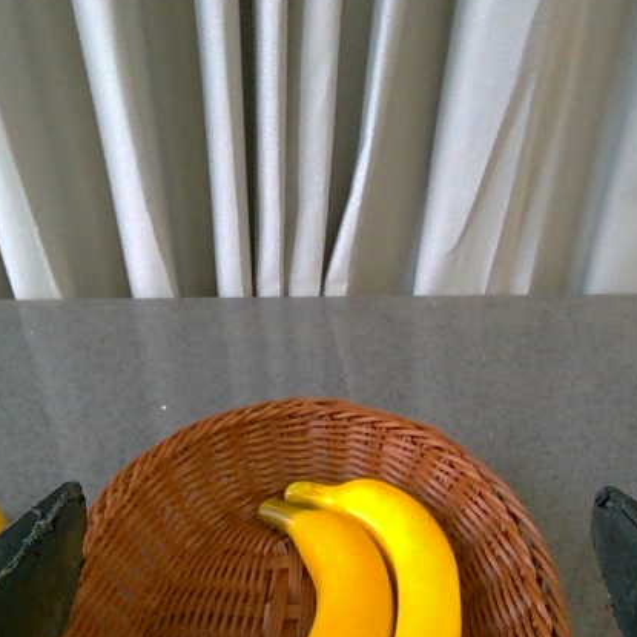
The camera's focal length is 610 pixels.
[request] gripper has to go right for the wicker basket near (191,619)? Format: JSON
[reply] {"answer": false}
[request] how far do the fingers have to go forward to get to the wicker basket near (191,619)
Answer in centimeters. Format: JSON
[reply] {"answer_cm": 14.0}
